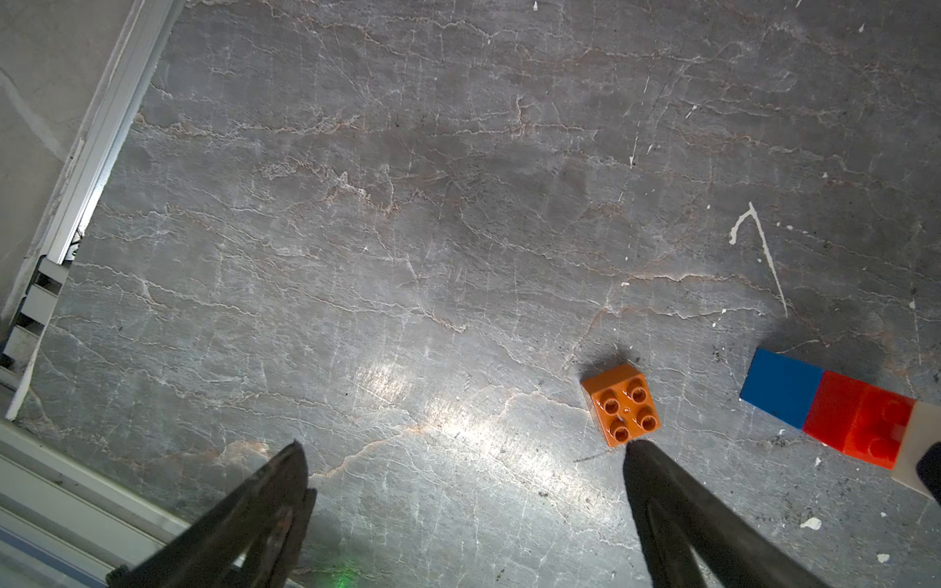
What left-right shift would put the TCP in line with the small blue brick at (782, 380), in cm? Best guess: 17.0 centimetres to the right.
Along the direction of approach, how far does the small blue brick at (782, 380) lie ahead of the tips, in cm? The small blue brick at (782, 380) is 7.6 centimetres ahead.
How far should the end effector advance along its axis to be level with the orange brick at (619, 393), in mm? Roughly 77 millimetres ahead of the tips.
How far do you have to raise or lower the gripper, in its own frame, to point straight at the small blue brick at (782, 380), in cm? In the gripper's own frame, the vertical correction needed to align with the small blue brick at (782, 380) is 3.8 centimetres down.
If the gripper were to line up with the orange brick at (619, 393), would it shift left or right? Pretty sure it's right.
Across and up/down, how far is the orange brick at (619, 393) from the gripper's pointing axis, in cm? The in-plane displacement from the gripper axis to the orange brick at (619, 393) amounts to 8.3 centimetres to the right and 4.7 centimetres down.
